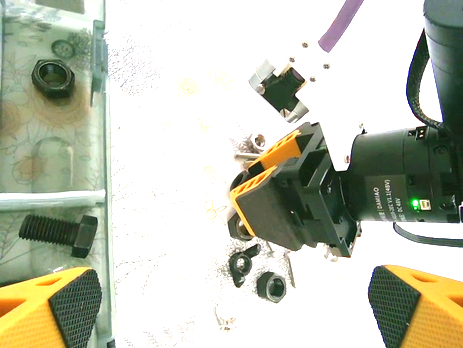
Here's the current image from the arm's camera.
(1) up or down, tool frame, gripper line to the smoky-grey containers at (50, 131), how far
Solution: That's 13mm up, gripper frame.
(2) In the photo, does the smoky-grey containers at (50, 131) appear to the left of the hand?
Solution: yes
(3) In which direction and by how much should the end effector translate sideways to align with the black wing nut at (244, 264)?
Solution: Best guess: 11mm to the right.
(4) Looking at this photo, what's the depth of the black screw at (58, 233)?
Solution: Approximately 174mm.
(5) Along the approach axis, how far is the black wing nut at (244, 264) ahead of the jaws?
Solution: Roughly 124mm.
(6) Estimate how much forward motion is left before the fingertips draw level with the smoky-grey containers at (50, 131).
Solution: 125mm or so.
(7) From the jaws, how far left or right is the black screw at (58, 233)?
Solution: It comes to 107mm to the left.
